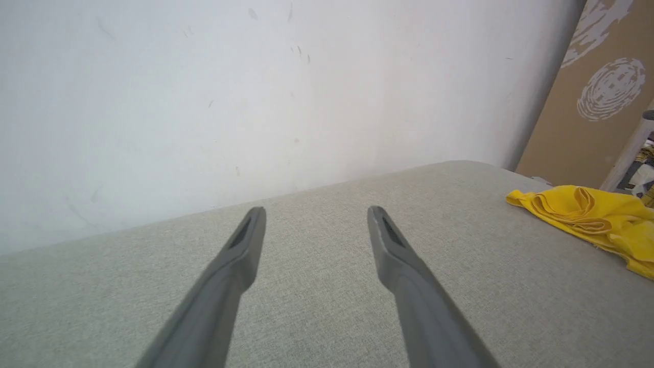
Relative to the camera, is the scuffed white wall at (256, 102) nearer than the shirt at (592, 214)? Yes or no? No.
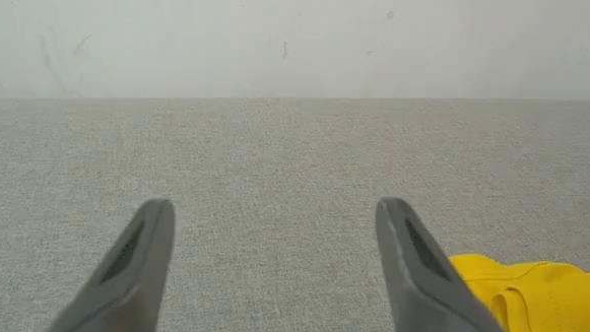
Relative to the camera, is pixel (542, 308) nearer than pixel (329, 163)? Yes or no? Yes.
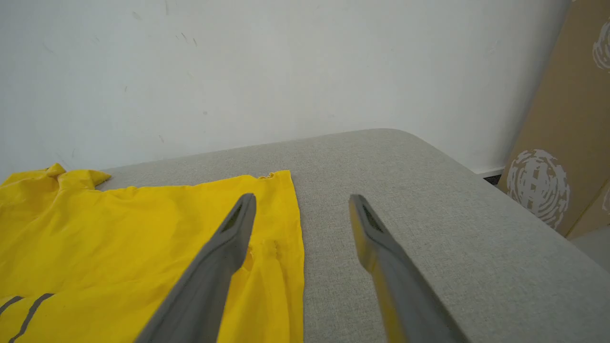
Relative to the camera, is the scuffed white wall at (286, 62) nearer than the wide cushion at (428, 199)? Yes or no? No.
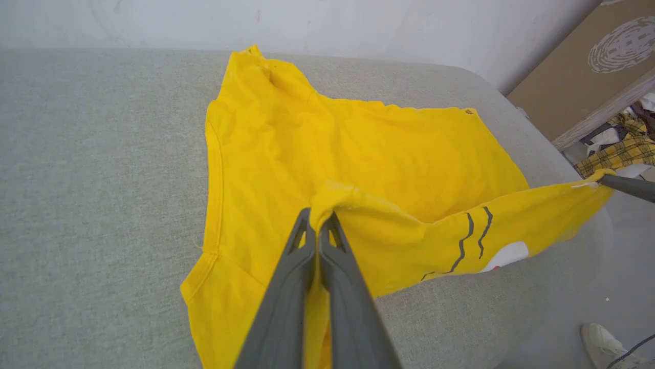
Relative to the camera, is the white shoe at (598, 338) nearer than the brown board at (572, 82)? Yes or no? Yes.
